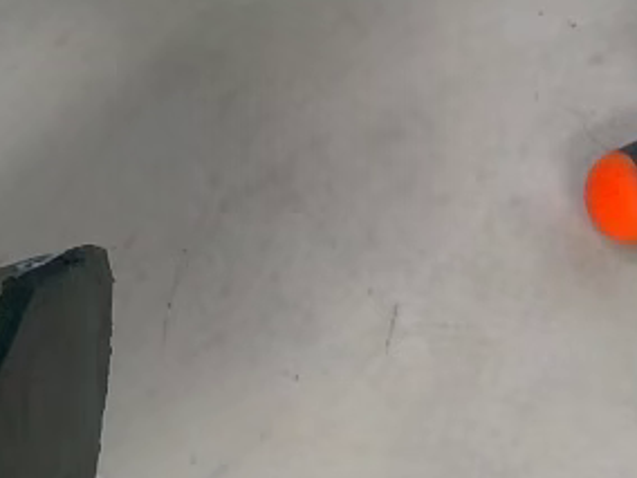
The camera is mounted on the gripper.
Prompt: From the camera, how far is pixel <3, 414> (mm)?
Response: About 71 mm.

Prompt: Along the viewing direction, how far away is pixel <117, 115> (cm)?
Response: Somewhere near 22.8 cm.

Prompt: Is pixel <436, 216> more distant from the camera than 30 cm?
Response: No.

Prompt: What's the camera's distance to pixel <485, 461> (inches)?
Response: Close to 7.8 in.

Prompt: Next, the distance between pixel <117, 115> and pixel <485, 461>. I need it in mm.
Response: approx 124 mm

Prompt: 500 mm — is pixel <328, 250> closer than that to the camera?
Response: Yes.

